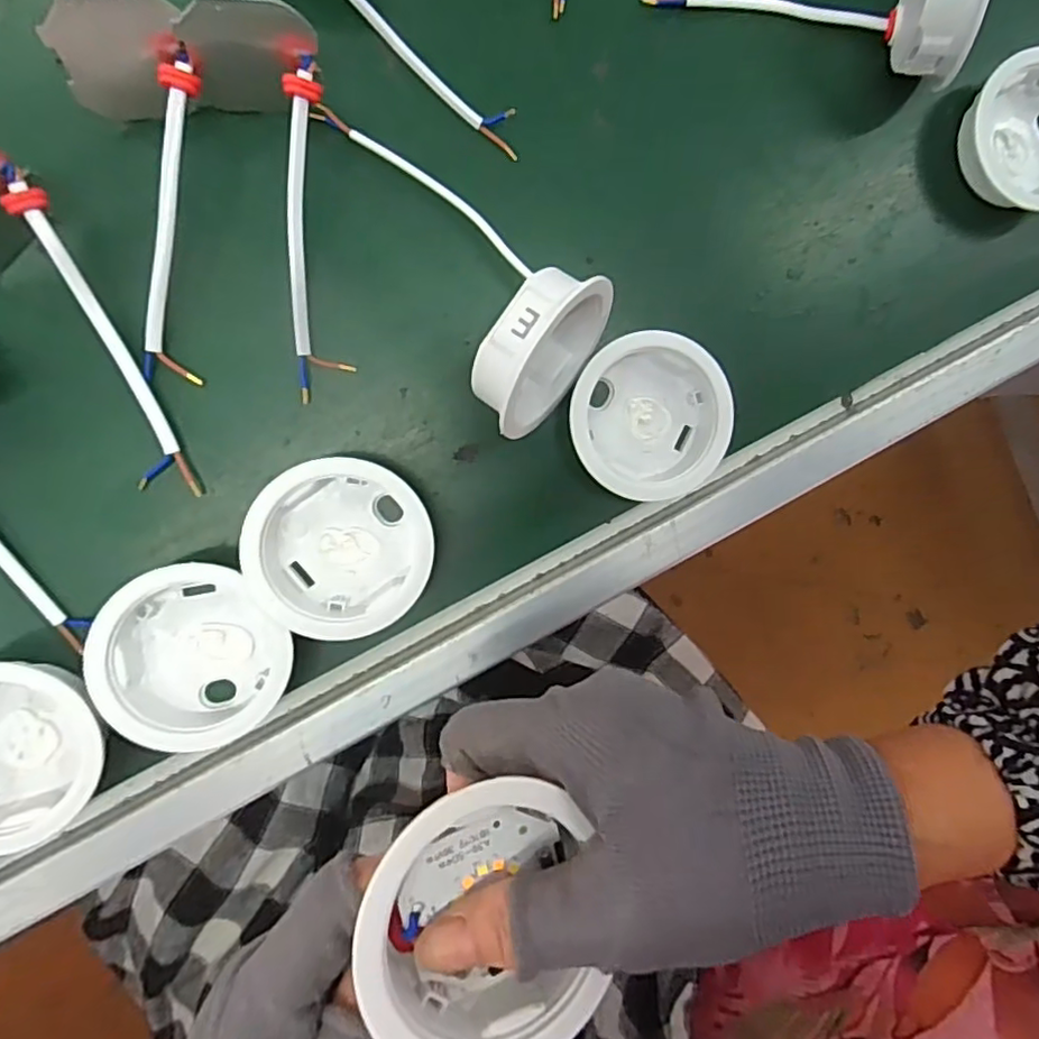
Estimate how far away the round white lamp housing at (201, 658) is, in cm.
26.9
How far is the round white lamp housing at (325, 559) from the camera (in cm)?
27.9
